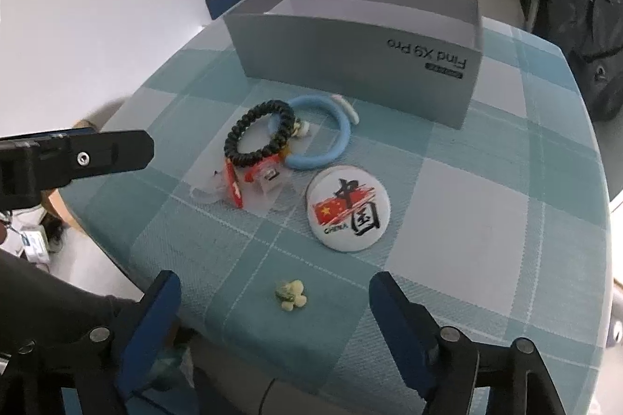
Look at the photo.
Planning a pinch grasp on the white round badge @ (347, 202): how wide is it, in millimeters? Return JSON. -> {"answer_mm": 42}
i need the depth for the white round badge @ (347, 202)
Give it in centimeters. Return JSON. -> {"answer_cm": 14.0}
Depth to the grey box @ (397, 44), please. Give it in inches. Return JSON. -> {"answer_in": 5.4}
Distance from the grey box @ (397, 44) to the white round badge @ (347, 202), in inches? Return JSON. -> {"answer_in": 3.7}
